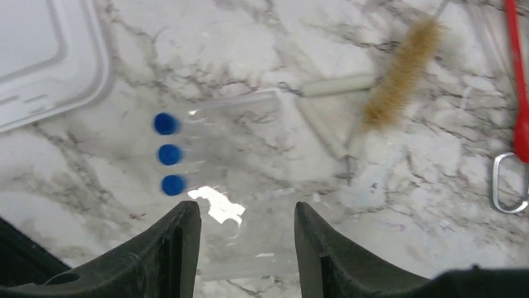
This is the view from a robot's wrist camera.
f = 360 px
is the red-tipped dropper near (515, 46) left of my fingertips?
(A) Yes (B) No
B
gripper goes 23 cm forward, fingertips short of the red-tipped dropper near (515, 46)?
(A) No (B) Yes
A
